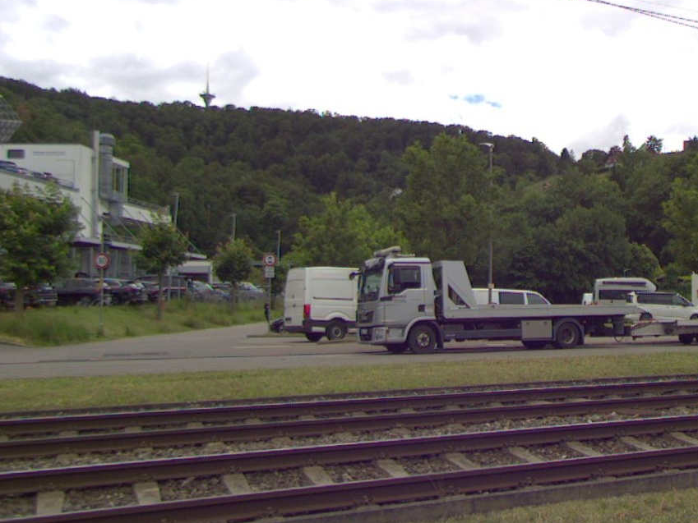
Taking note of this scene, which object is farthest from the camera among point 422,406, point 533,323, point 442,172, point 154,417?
point 442,172

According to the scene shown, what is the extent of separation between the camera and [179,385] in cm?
1144

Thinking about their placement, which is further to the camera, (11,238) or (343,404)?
(11,238)

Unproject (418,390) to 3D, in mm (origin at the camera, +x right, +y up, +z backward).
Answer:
(960, -1680, -10939)

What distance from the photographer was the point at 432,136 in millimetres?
28883

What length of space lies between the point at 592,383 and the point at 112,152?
7495cm

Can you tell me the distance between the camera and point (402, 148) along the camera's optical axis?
29.1 metres

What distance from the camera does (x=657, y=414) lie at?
8.28 metres

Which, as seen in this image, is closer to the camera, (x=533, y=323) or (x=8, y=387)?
(x=8, y=387)

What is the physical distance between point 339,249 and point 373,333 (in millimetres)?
15321

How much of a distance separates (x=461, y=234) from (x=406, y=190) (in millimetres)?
2658

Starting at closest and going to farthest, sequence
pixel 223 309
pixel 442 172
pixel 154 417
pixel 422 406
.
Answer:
pixel 154 417, pixel 422 406, pixel 442 172, pixel 223 309

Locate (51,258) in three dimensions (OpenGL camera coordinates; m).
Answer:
(-10.21, 0.11, -30.81)

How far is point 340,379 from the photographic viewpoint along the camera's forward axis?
39.0 ft

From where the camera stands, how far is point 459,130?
1163 inches

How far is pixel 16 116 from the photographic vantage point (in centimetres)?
5920

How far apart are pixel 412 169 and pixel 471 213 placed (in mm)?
2870

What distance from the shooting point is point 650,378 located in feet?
39.1

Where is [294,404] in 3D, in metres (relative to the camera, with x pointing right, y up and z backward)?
(-0.64, -1.72, -10.37)

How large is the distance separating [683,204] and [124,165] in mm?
62617

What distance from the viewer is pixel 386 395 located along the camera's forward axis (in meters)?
10.7

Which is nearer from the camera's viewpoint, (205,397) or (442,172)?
(205,397)

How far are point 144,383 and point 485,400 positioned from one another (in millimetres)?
4676
